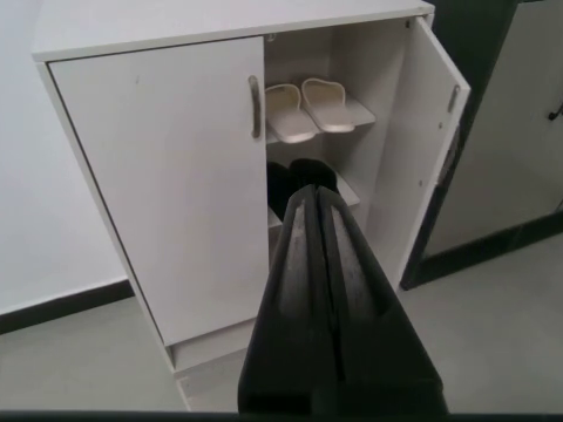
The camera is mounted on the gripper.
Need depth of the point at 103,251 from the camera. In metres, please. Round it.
0.87
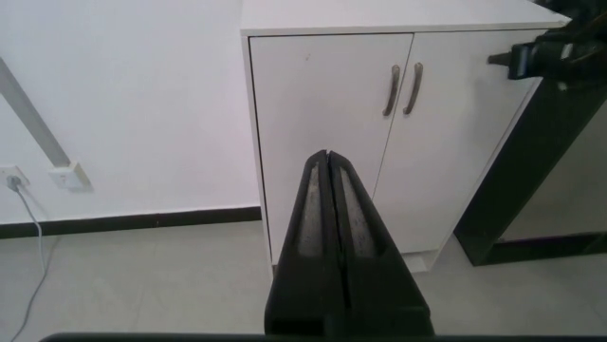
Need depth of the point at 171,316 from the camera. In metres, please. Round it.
0.83
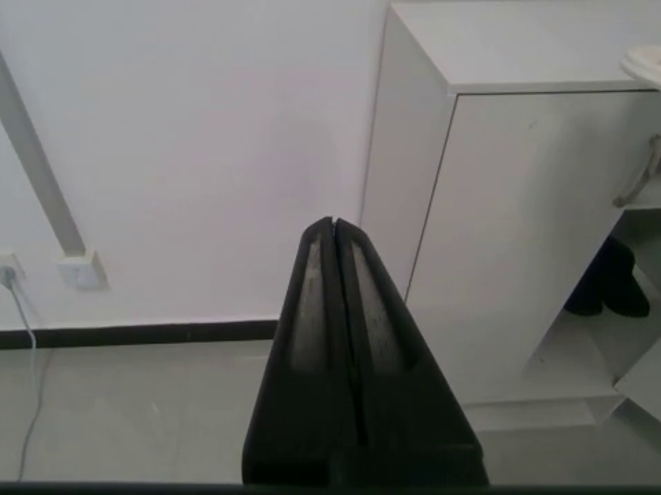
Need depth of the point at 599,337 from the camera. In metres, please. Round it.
0.91
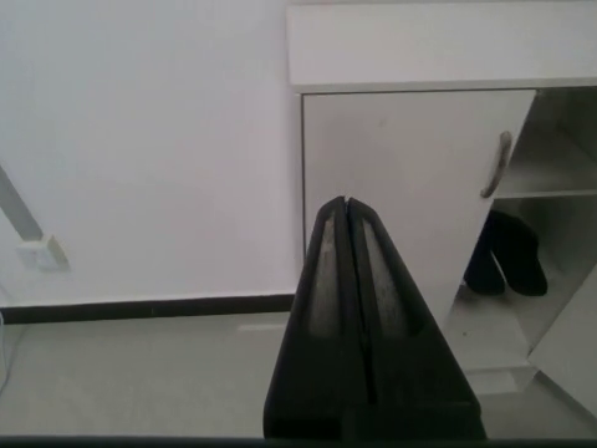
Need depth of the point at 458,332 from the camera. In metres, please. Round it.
0.83
